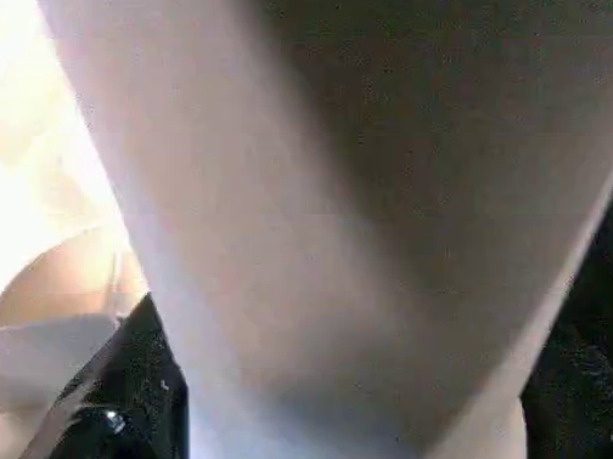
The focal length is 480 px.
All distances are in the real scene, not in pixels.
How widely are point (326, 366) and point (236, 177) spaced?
25mm

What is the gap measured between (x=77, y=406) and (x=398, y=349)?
41mm

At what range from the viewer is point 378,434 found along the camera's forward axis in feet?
0.204

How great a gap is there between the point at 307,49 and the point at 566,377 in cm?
5.9

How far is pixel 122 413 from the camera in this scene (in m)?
0.061

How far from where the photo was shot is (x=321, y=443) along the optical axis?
6.4 centimetres

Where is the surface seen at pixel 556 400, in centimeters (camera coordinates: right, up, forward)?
(3.5, -2.4, 6.7)

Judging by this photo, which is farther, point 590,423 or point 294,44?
point 590,423

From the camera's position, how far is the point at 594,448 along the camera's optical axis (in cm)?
6.1

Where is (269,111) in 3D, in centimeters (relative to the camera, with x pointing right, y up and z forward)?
(-0.3, 1.0, 4.3)

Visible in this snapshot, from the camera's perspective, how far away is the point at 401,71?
4.1 centimetres

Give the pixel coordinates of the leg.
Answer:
[324, 228]

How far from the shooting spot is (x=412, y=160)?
4.5 cm

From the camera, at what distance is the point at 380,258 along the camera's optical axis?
1.93 inches

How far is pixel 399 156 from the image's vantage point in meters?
0.044
